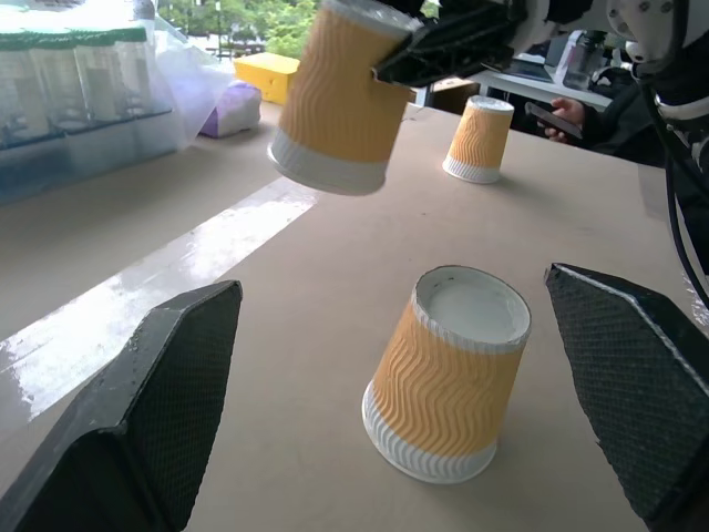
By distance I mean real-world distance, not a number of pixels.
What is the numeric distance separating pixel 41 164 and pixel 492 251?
0.399 m

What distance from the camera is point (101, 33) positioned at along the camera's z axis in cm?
37.5

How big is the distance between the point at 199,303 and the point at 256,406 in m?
0.167

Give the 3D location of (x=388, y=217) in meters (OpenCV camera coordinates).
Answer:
(0.032, -0.049, 0.419)

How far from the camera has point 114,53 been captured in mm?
391

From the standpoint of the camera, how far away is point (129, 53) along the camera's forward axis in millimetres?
403

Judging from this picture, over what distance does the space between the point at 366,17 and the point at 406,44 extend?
24 mm

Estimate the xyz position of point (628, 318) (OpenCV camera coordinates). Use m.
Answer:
(0.044, 0.008, 0.070)

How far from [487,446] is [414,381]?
56mm

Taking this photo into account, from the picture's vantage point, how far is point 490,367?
0.570 feet

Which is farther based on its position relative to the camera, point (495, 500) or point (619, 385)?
point (495, 500)

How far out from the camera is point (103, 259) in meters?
0.315

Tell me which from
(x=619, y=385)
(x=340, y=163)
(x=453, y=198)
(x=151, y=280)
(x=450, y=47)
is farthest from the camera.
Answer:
(x=453, y=198)

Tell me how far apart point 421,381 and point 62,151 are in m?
0.379

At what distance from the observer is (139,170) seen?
44.2 centimetres

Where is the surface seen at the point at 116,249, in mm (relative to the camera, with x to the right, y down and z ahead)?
(-178, -14, 327)

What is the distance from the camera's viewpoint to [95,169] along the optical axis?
0.417m

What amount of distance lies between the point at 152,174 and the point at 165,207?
0.249ft

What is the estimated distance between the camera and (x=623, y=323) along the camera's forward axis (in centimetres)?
7.1

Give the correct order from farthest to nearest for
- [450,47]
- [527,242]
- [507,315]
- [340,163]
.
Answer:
1. [527,242]
2. [340,163]
3. [450,47]
4. [507,315]

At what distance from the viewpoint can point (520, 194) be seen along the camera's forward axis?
50.9 centimetres

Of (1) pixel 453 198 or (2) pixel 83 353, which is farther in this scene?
(1) pixel 453 198

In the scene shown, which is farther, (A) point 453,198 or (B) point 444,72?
(A) point 453,198
